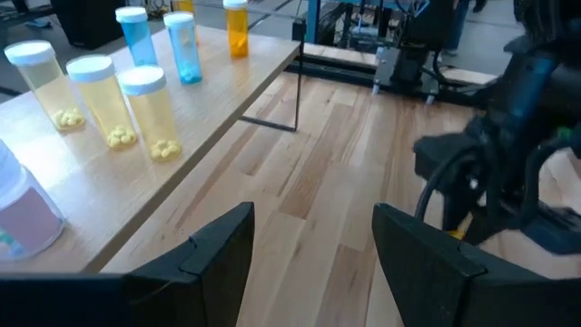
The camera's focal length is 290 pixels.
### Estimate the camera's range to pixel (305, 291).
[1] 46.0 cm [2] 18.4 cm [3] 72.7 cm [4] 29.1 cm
[4]

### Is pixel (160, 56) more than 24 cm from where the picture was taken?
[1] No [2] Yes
[2]

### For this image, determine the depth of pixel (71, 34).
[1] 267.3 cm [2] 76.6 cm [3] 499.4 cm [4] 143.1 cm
[1]

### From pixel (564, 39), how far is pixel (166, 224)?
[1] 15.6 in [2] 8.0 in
[1]

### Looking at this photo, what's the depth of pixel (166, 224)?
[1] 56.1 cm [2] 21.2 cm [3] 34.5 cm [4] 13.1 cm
[3]

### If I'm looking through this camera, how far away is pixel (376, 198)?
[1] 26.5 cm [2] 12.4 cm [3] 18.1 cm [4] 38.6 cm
[4]

